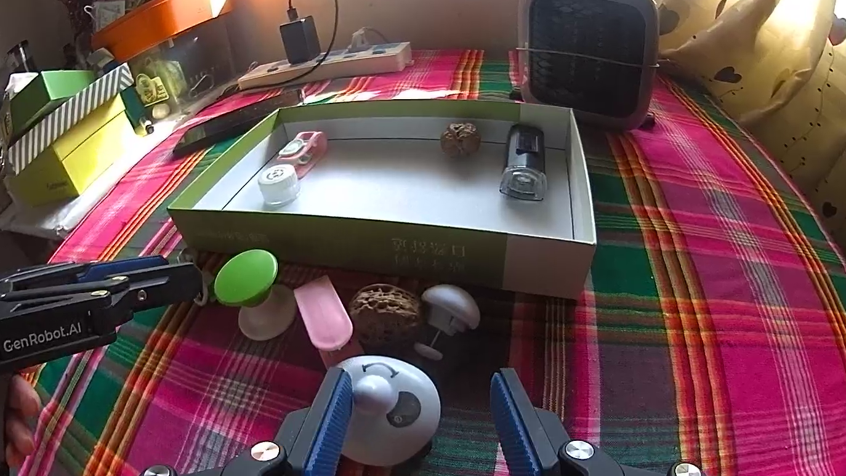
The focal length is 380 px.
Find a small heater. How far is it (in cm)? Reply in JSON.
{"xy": [590, 29], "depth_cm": 22.1}
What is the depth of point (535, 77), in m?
0.27
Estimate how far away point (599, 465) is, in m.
0.07
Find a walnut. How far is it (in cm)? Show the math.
Pixel: (384, 312)
Edges: (352, 320), (420, 306)
Span in the image = √((420 - 352)² + (320 - 306)²) = 69 px
Physical span ≈ 2.7 cm
Depth = focal length × physical span / span in the image = 380 × 2.7 / 69 = 14.9 cm
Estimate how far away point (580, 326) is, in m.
0.16
